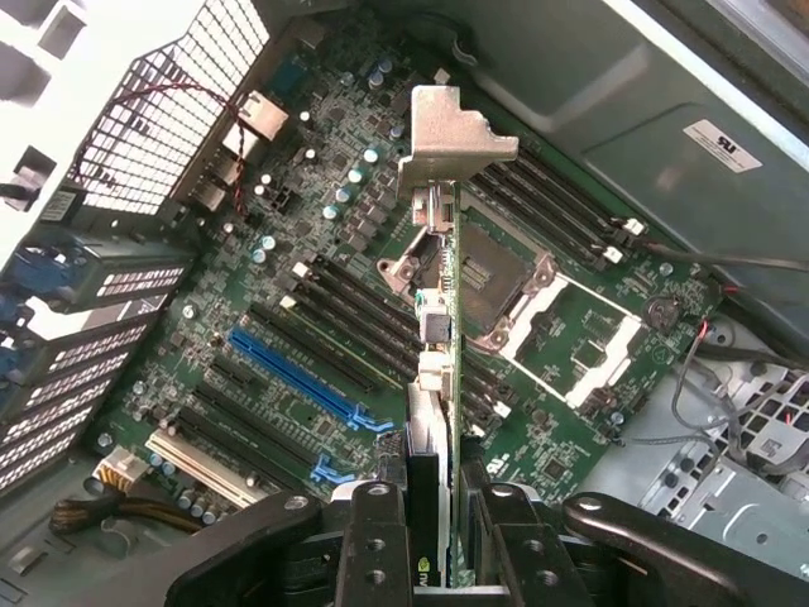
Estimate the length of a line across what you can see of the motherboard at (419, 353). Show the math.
Physical size: about 29.3 cm
Edges: (204, 213), (592, 466)
Size in the image = sqrt((592 - 204)^2 + (466 - 213)^2) = 463 px
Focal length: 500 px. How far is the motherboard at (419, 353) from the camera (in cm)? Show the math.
Depth = focal length * physical size / size in the image = 500 * 29.3 / 463 = 31.6 cm
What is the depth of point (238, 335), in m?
0.303
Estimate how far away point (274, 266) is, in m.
0.305
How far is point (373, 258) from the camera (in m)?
0.306
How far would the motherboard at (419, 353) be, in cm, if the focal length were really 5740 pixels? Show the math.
Depth = focal length * physical size / size in the image = 5740 * 29.3 / 463 = 363.2 cm
